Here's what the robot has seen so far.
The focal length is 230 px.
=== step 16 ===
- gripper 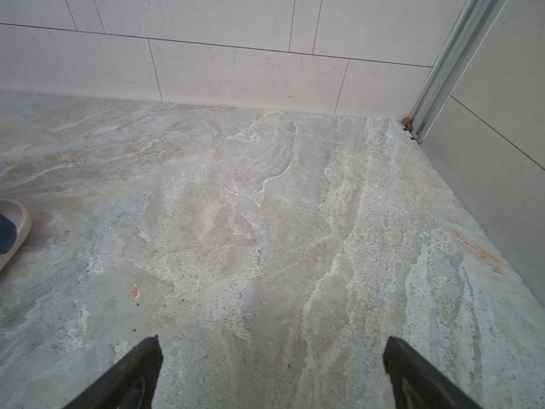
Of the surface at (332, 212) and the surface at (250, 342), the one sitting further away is the surface at (332, 212).
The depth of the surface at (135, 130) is 31.8 cm.
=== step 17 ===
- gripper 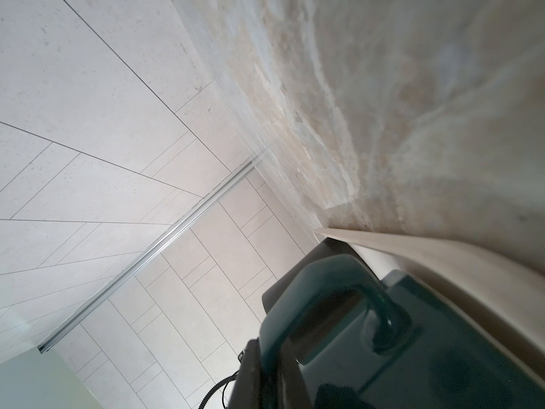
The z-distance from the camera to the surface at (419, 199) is 7.5 cm.
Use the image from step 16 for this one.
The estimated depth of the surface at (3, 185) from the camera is 22.9 cm.
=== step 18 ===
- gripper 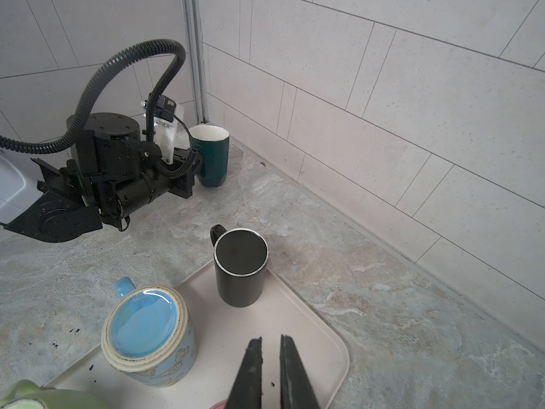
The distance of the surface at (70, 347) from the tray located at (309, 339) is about 34.2 cm.
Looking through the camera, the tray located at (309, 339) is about 34.8 cm away.
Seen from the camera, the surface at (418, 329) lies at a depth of 38.5 cm.
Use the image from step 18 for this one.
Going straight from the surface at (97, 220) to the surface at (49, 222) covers 4.5 cm.
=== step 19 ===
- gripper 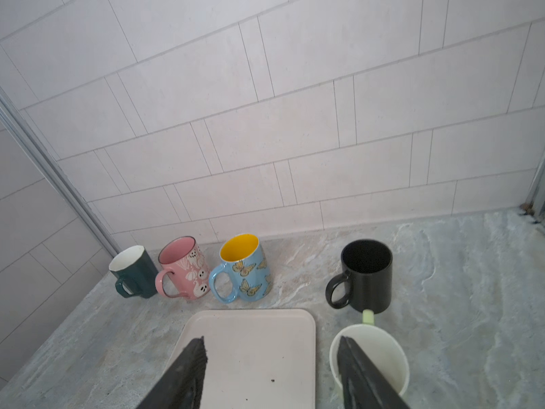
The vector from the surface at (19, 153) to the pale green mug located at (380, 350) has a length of 93.1 cm.
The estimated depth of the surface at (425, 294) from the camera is 39.8 cm.
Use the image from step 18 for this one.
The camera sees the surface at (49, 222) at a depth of 25.4 cm.
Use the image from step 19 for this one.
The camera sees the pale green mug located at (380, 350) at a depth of 26.7 cm.
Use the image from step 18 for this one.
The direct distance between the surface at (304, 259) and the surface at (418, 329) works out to 22.4 cm.
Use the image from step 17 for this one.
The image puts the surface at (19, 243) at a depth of 35.2 cm.
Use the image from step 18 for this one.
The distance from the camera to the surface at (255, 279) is 32.1 cm.
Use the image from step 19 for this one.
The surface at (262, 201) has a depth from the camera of 65.4 cm.
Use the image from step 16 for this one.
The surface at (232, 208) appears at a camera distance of 23.8 cm.
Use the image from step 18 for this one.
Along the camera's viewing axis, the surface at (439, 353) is 36.3 cm out.
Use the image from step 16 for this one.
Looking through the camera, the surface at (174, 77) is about 39.4 cm away.
